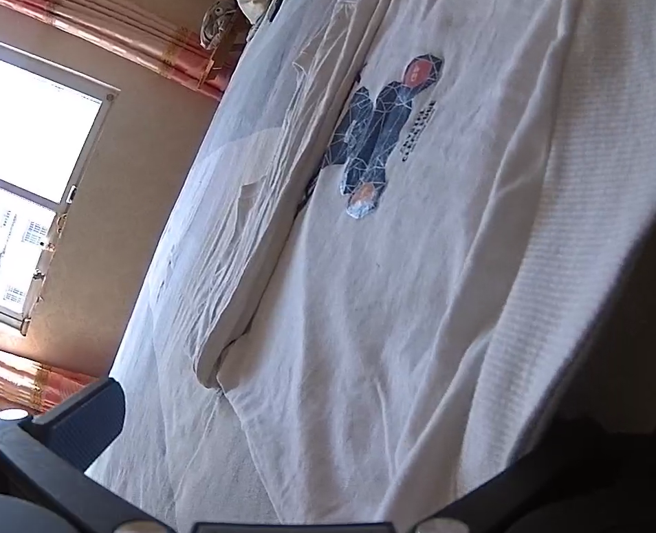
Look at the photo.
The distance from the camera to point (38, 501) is 6.6 centimetres.
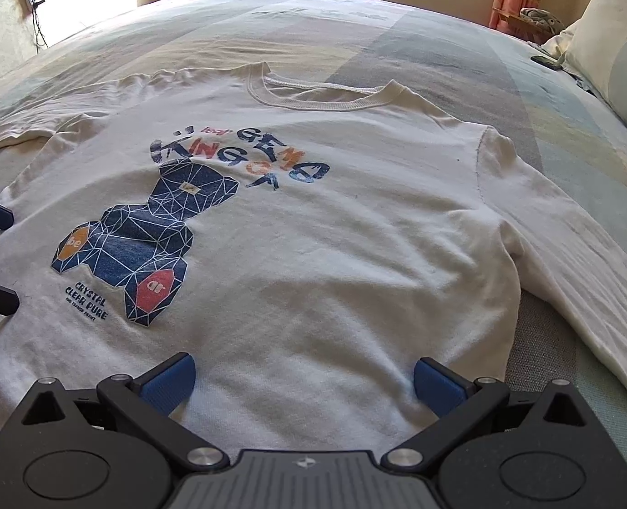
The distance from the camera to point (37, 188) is 22.7 centimetres.
